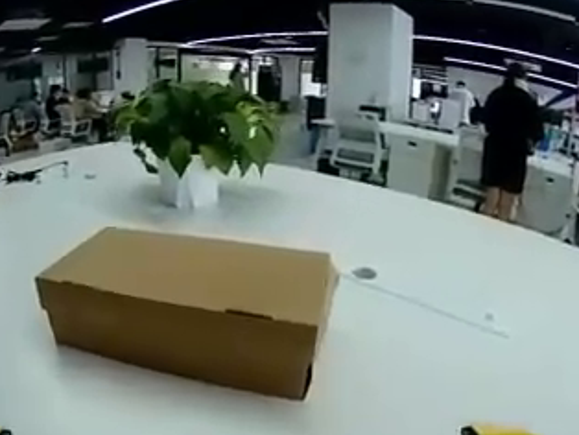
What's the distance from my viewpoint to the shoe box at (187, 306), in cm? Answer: 32.6
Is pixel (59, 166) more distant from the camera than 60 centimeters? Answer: yep
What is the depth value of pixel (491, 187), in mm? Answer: 2561
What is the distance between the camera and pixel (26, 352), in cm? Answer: 35.1
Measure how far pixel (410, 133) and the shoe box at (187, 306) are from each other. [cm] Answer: 313.1
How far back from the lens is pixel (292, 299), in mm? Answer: 349
